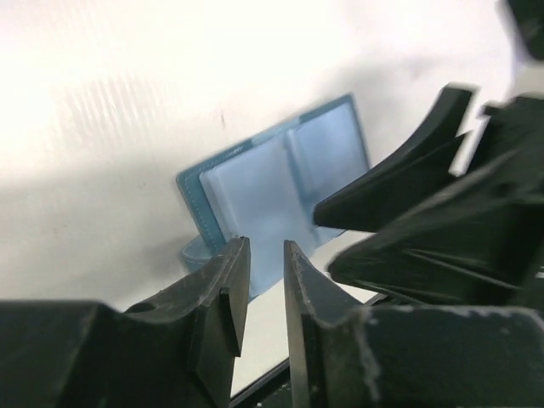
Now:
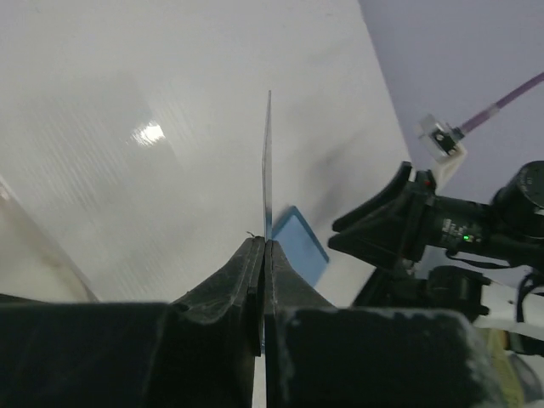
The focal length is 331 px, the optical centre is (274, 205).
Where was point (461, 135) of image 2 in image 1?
moved
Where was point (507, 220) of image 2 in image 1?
moved
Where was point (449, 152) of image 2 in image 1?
moved
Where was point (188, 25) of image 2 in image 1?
out of view
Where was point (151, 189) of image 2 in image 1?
out of view
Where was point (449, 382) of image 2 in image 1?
on the gripper
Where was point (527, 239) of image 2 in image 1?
moved
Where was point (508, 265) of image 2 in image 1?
out of view
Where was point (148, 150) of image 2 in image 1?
out of view
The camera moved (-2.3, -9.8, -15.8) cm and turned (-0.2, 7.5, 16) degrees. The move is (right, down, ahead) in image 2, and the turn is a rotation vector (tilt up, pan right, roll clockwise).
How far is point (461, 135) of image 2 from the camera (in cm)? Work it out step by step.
Same point in image 1: it moved, so can't triangulate
Depth by eye ~ 31.8 cm
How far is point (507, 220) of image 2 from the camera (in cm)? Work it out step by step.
Same point in image 1: it moved, so can't triangulate
Depth by eye ~ 30.0 cm
